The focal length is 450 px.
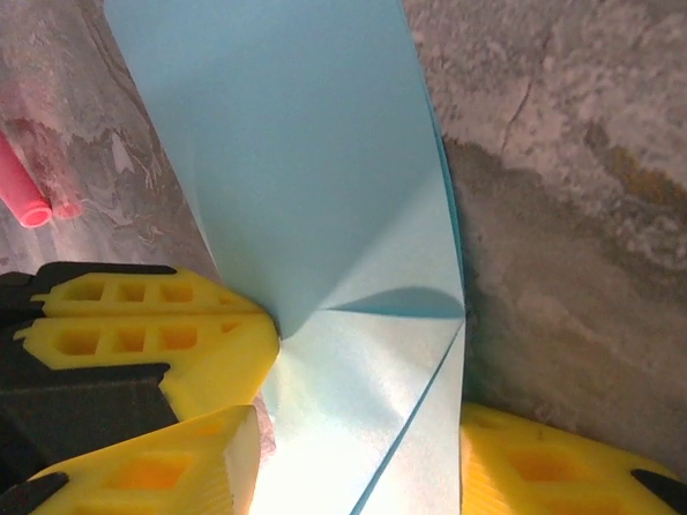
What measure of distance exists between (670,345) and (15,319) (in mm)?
144

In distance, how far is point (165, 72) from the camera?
14.0 centimetres

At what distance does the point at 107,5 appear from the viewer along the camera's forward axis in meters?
0.16

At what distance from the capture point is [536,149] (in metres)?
0.07

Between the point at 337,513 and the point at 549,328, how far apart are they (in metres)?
0.11

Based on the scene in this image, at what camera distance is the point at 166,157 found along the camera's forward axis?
162 millimetres

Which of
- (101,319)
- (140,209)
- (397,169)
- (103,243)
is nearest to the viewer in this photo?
(397,169)

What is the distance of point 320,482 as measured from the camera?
152mm

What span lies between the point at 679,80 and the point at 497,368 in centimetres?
5.4

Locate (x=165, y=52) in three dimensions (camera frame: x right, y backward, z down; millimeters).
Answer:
(-54, -136, -63)

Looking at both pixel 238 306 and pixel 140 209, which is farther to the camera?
pixel 140 209

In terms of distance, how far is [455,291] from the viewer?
8.7 cm

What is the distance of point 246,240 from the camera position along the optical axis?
0.451ft

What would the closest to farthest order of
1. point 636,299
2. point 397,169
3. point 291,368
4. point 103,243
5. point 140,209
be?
point 636,299 < point 397,169 < point 291,368 < point 140,209 < point 103,243

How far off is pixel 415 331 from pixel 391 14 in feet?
0.20

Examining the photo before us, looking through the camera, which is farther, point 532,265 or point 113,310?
point 113,310

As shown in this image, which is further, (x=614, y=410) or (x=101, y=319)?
(x=101, y=319)

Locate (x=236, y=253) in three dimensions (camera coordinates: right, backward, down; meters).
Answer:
(-0.035, -0.145, -0.001)

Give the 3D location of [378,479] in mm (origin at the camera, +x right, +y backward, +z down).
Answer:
(10, -125, 62)

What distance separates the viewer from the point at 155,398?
4.22 inches

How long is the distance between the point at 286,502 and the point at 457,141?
0.529 feet

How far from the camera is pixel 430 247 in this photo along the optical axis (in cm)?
8.8
